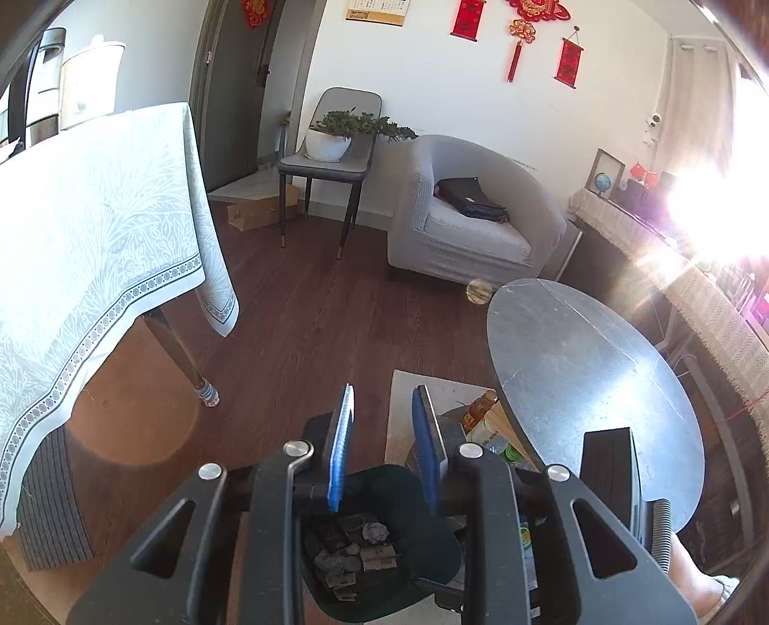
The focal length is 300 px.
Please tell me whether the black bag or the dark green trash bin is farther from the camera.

The black bag.

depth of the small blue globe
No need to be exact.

About 126 cm.

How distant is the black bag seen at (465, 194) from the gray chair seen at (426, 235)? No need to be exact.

About 38 cm.

